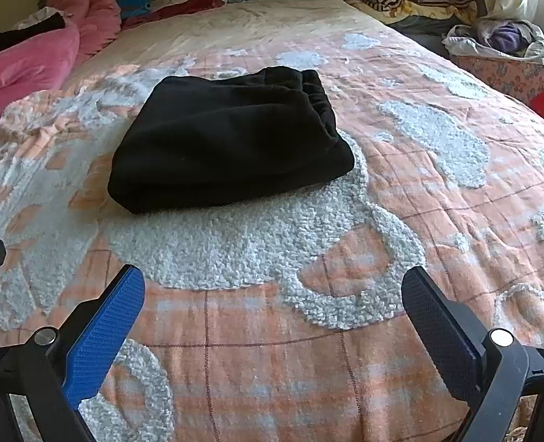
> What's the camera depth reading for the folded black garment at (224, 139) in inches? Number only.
9.3
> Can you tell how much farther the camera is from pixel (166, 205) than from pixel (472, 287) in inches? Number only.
3.1
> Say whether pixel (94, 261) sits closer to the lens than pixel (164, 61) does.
Yes
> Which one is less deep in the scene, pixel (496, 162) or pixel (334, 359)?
pixel (334, 359)
